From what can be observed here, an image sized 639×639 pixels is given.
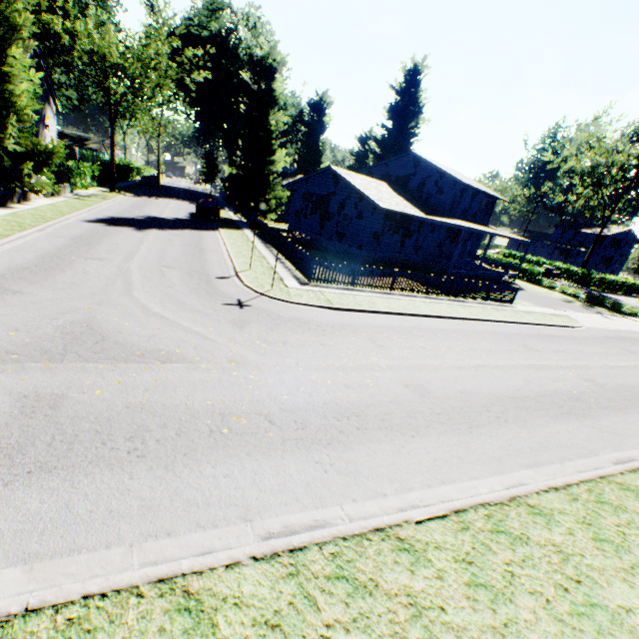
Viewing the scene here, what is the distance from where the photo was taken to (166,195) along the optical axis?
45.6 meters

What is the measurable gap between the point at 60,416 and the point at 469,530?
6.62 meters

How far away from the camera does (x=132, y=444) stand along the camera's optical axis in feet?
16.4

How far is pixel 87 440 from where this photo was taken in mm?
4891

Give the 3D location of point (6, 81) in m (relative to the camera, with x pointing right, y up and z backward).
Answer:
(-16.41, 12.48, -16.75)

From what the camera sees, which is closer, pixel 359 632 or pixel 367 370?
pixel 359 632

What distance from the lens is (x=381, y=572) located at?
12.8ft

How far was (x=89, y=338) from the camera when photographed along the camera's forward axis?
7.47 meters

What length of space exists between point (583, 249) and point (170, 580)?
3141 inches

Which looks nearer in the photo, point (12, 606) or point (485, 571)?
point (12, 606)

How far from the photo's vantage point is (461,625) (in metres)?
3.55

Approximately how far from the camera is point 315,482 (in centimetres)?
505

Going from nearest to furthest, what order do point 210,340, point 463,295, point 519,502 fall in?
point 519,502 < point 210,340 < point 463,295

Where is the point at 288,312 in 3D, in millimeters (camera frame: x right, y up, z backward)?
(-1164, 277, -11828)

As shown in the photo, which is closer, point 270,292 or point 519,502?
point 519,502

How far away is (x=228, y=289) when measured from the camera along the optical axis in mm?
12844

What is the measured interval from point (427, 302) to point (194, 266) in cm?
1219

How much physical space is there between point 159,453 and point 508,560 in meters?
5.25

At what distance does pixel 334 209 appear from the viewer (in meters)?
26.6

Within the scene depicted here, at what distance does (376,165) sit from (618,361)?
28.2 metres

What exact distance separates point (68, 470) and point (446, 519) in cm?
545

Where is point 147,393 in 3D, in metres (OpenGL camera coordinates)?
(-3.31, -1.43, -6.14)

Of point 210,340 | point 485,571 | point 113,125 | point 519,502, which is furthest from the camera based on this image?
point 113,125
